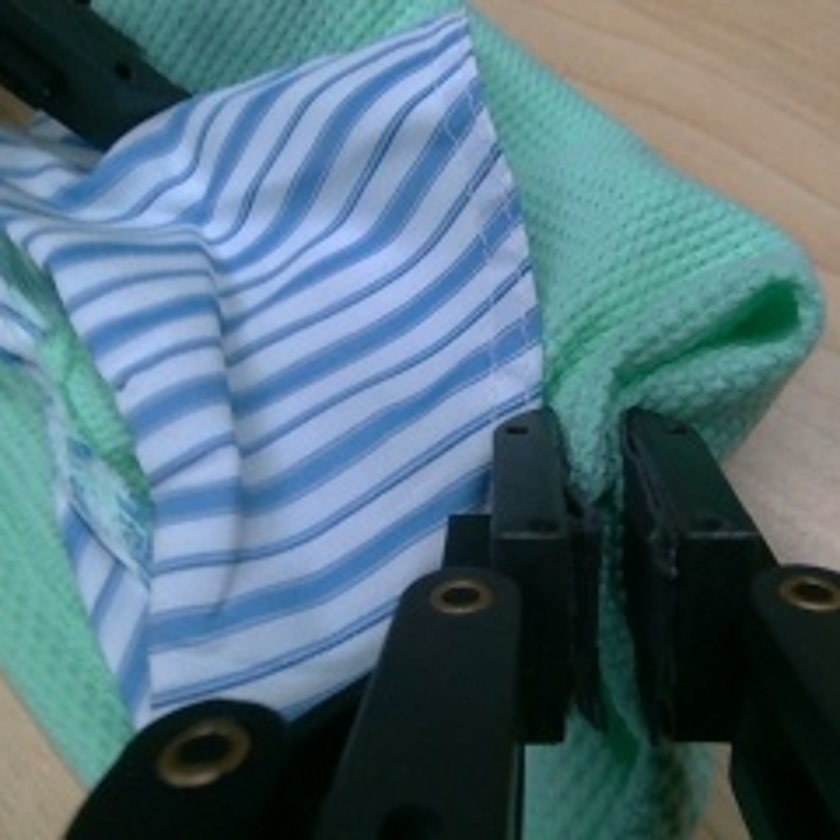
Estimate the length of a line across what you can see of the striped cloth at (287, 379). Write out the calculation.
Physical size: about 7.2 cm
Edges: (46, 424), (538, 333)
Apparent size = sqrt((538 - 46)^2 + (424 - 333)^2) = 500 px
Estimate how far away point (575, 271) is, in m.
0.108
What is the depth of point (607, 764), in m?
0.085
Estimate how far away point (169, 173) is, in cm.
13.1
